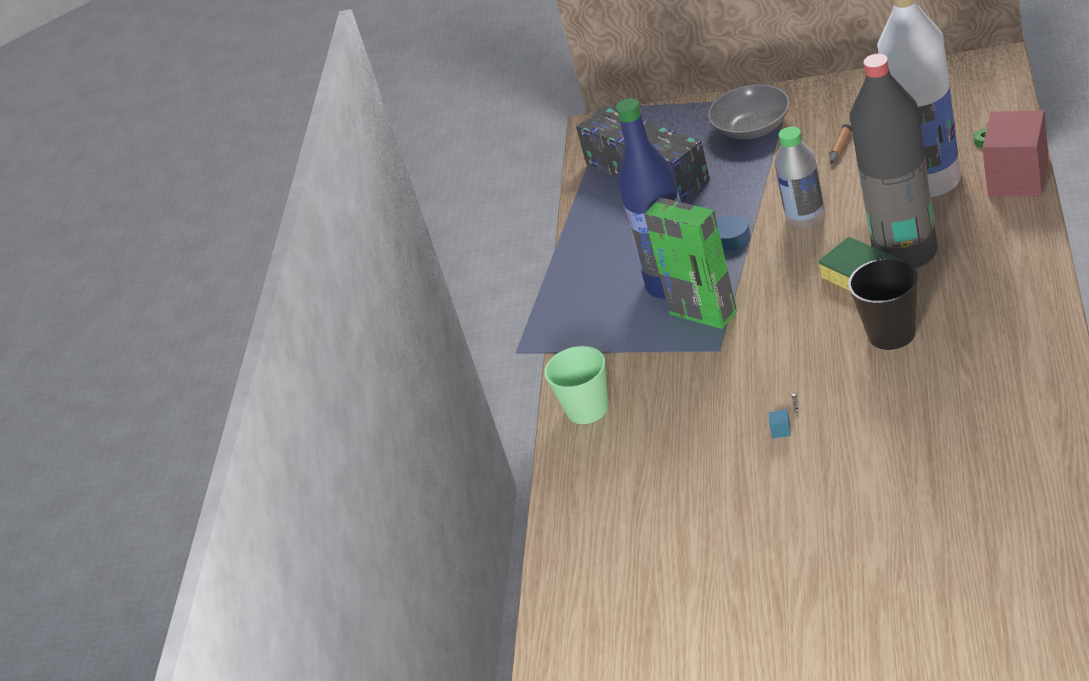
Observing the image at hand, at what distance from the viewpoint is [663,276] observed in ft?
8.76

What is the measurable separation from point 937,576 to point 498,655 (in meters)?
1.31

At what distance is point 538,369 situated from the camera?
3978 mm

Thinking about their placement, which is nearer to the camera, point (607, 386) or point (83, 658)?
point (607, 386)

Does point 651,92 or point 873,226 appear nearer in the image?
point 873,226

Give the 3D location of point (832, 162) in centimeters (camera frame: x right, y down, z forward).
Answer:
(42.0, -26.0, 288.1)

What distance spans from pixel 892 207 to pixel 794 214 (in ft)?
0.68

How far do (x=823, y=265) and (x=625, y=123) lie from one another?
13.35 inches

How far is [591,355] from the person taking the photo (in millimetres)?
2589

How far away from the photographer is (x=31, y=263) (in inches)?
186.16

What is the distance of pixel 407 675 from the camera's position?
2.88 meters

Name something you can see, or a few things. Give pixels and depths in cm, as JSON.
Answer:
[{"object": "cube", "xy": [779, 424], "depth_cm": 246.9}, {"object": "cylinder", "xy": [733, 231], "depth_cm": 278.7}]

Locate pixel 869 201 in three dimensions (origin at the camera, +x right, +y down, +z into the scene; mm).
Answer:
(432, -185, 2621)

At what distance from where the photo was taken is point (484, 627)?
3348 mm

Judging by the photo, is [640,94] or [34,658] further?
[34,658]

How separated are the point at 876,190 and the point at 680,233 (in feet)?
0.87

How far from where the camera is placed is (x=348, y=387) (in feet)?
9.15

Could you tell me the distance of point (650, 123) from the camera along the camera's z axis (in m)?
2.95
